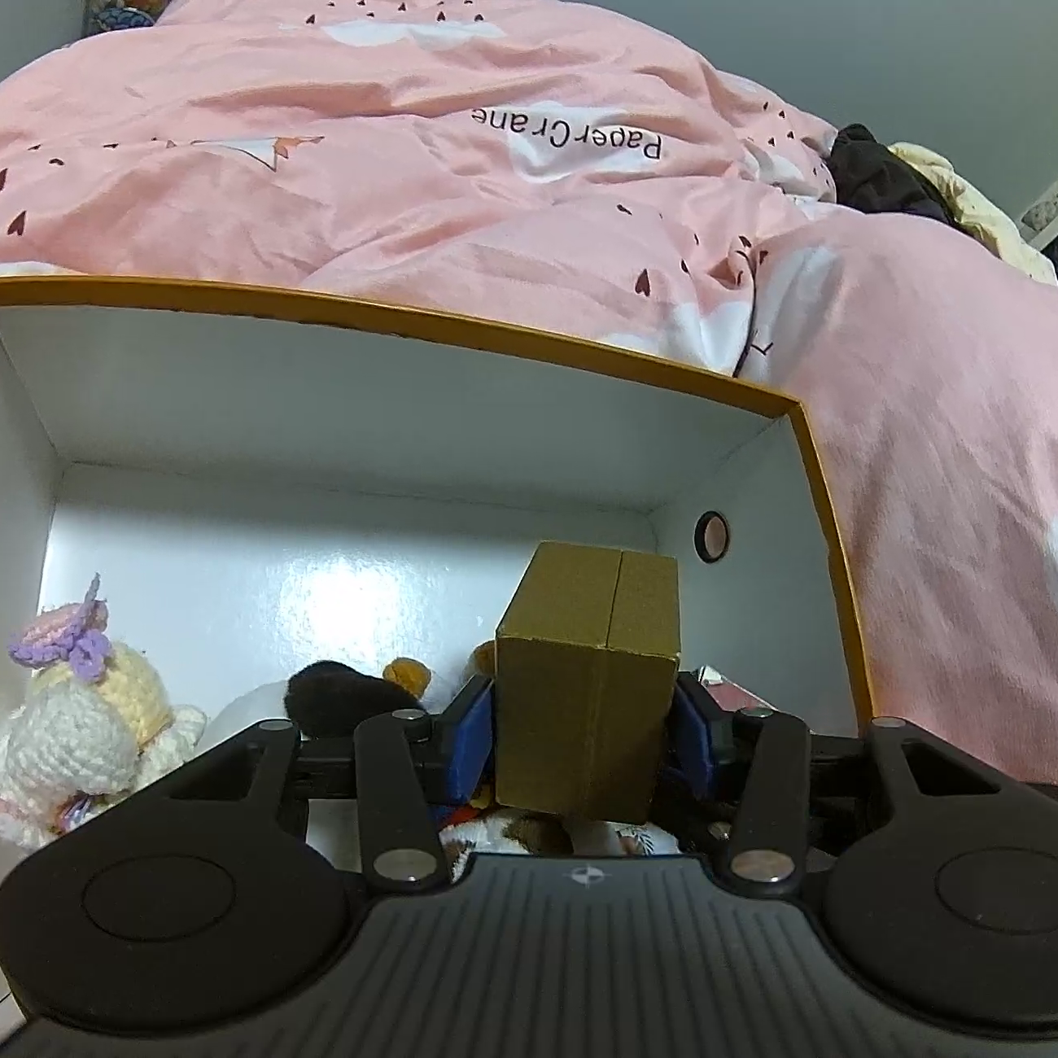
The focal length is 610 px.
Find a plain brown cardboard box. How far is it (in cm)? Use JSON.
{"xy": [592, 691], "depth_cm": 12.9}
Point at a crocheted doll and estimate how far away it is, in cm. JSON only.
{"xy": [86, 718], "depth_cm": 11.3}
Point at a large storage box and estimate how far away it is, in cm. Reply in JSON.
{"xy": [420, 321], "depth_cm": 16.2}
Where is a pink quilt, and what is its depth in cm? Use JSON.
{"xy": [435, 196], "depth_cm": 31.0}
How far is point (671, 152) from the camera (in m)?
0.46
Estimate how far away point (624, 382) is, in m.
0.20
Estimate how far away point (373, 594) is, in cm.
23.8
